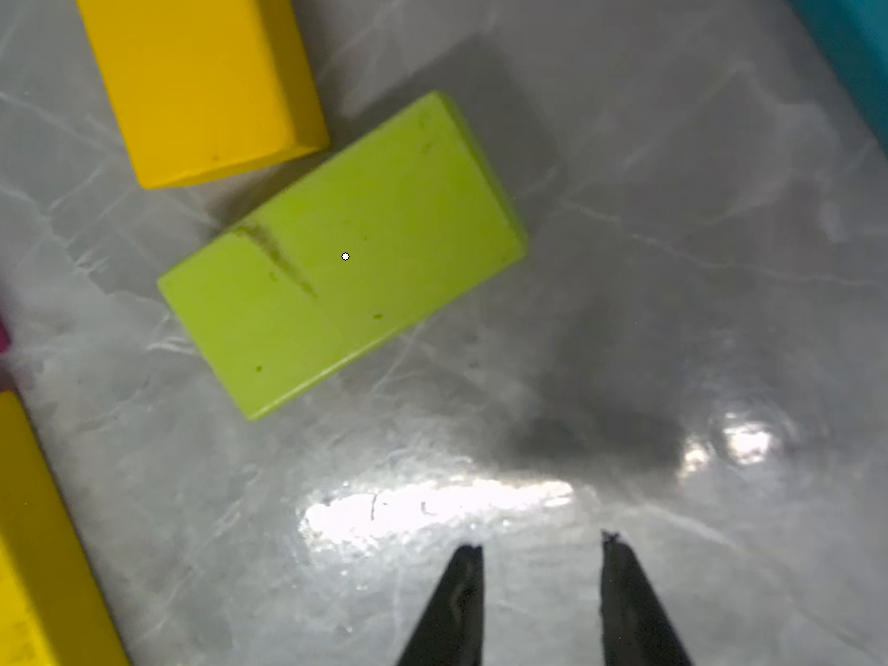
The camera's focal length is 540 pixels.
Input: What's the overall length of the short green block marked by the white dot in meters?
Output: about 0.061 m
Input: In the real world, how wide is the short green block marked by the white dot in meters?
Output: about 0.030 m
